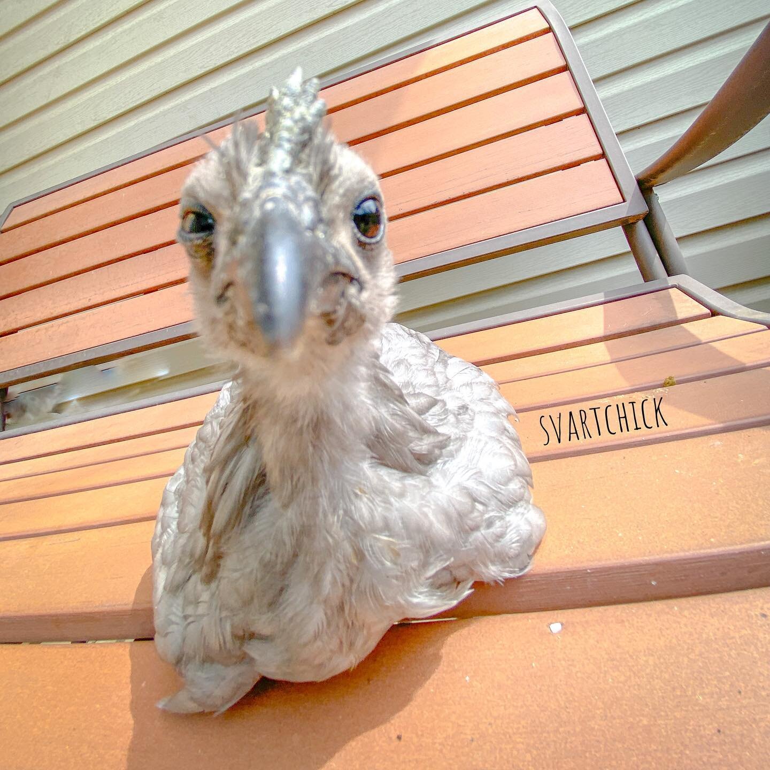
How far back from the lens is the gray chick?
Answer: About 19.4 cm
